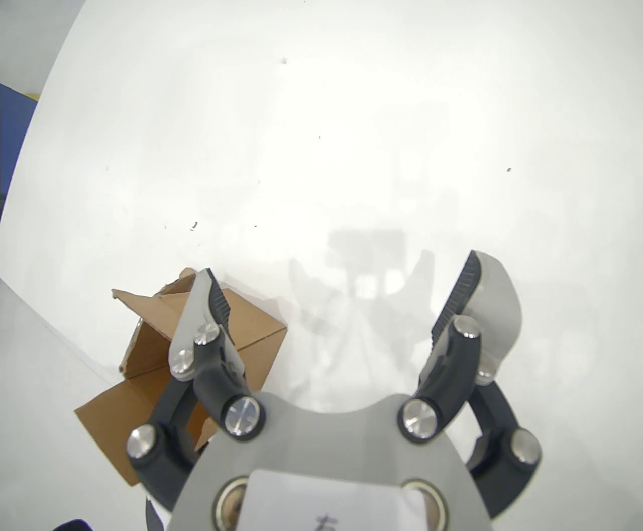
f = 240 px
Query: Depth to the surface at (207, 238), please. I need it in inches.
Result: 10.3 in.
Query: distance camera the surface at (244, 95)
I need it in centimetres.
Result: 26.9 cm.
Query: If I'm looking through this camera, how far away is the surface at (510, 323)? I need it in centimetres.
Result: 7.5 cm.
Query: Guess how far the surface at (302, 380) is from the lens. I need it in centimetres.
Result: 22.0 cm.
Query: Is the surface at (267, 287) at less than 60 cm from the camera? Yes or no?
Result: Yes.
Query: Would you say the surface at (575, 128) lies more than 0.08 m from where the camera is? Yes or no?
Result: Yes.
